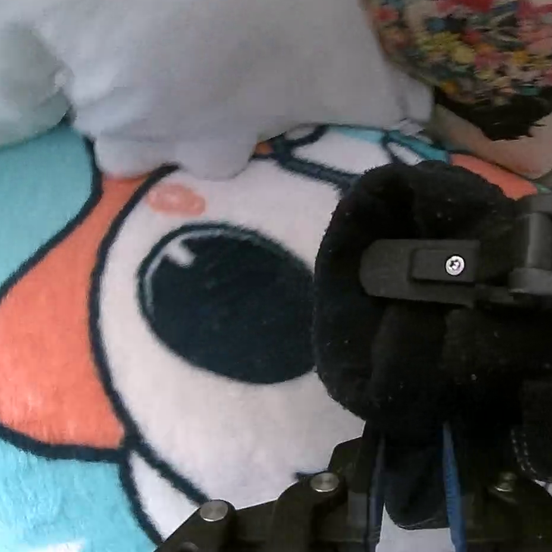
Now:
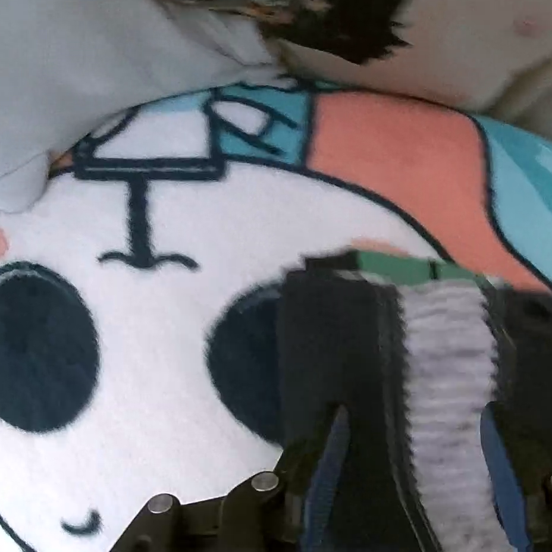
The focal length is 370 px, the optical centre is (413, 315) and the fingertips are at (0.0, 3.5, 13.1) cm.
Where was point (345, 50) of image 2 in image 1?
[490, 130]
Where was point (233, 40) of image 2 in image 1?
[412, 98]
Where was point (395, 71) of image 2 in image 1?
[508, 149]
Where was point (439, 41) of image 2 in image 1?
[548, 138]
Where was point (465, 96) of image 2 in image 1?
[537, 170]
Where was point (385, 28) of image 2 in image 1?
[527, 125]
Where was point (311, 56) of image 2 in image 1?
[457, 126]
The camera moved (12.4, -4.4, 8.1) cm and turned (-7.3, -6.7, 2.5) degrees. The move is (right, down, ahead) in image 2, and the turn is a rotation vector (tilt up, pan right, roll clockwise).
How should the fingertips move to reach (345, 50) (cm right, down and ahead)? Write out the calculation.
Match in image 1: (490, 130)
Lens distortion: too large to triangulate
Estimated depth: about 16.5 cm
Right of the camera: about -3.8 cm
Down from the camera: about -14.8 cm
From the fingertips = (right, down, depth) - fingertips = (-3.8, -14.8, 16.5) - (0.0, 3.5, 13.1) = (-3.8, -18.3, 3.4) cm
Is that point where the fingertips would close? no
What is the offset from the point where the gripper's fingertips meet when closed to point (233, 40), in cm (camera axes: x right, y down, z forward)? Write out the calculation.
Match in image 1: (412, 98)
Lens distortion: too large to triangulate
Estimated depth: about 15.0 cm
Right of the camera: about -10.5 cm
Down from the camera: about -16.0 cm
From the fingertips = (right, down, depth) - fingertips = (-10.5, -16.0, 15.0) - (0.0, 3.5, 13.1) = (-10.5, -19.5, 1.9) cm
Is that point where the fingertips would close? no
